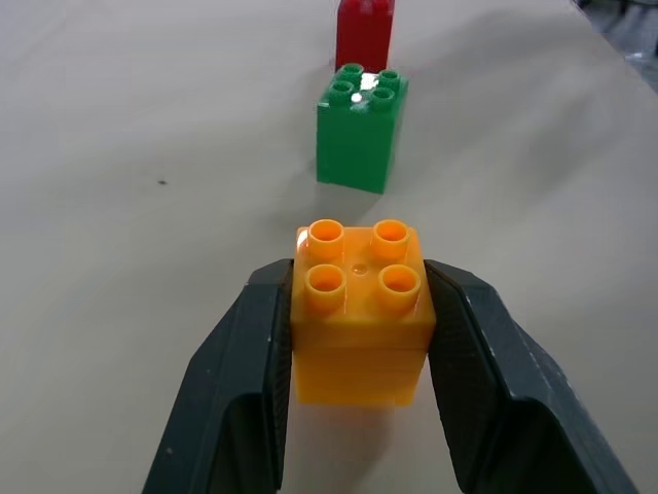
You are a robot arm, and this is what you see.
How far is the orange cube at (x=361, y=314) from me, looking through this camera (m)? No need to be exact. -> 0.08 meters
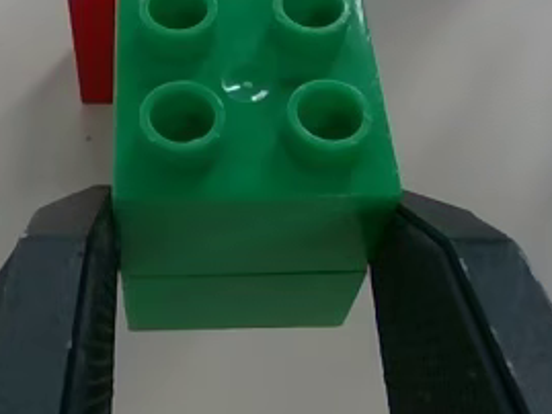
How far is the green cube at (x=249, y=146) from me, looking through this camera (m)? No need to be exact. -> 0.09 meters
